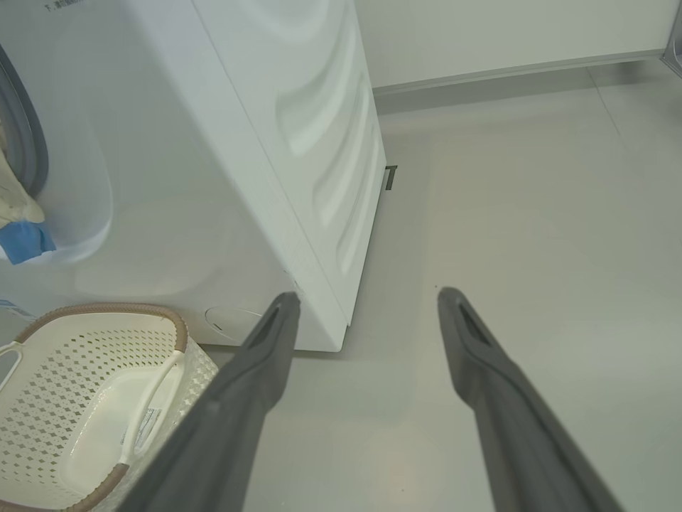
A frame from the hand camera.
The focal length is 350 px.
Give an estimate of the distance between pixel (580, 312) and the washing machine located at (270, 143). Report lengths in m. Reply in plain English.
~0.432 m
How far from the camera would you say the washing machine located at (270, 143) is in m? Reply in plain English.
Maybe 0.313 m.
I'm trying to figure out if pixel (374, 353) or pixel (121, 72) is closer to the camera. Which? Reply in plain English.
That would be pixel (121, 72).
Relative to the camera, is pixel (531, 34) farther off than pixel (131, 217)? (Y/N)
Y
How much greater is the camera distance to pixel (517, 89) than to pixel (377, 315) in m? Reply in plain English.
by 0.296 m
